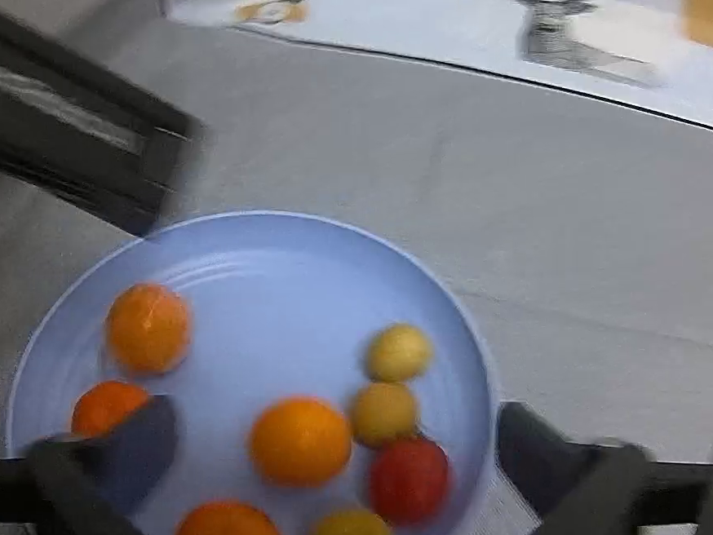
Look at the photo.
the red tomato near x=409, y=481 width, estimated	31 mm
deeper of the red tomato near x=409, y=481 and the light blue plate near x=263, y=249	the light blue plate
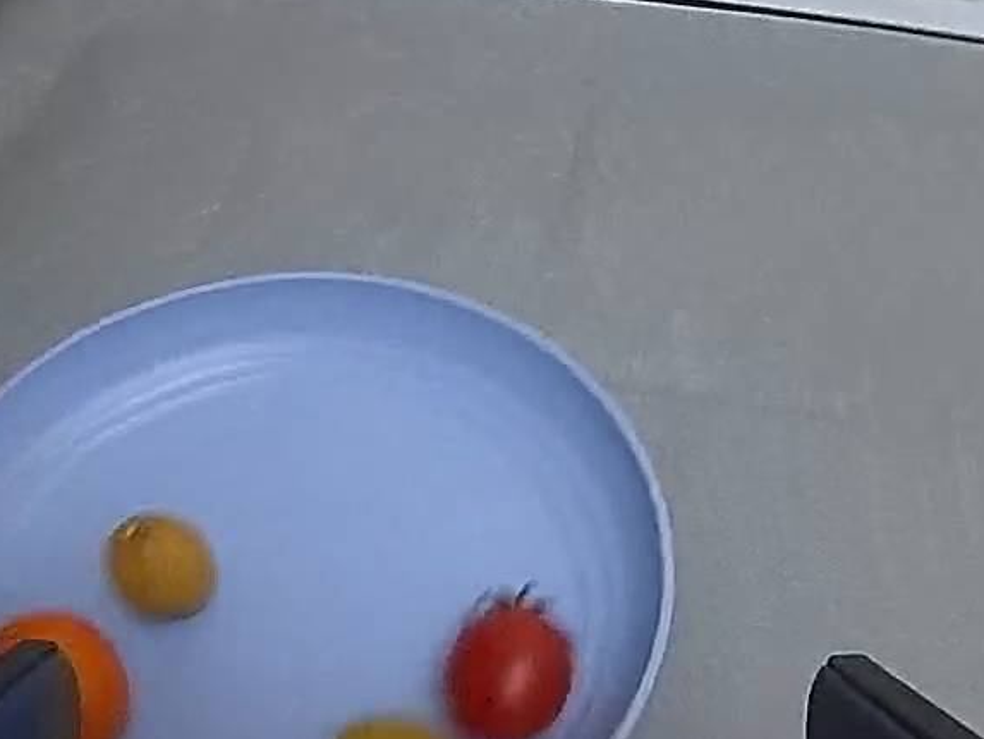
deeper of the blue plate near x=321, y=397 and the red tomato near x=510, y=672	the blue plate
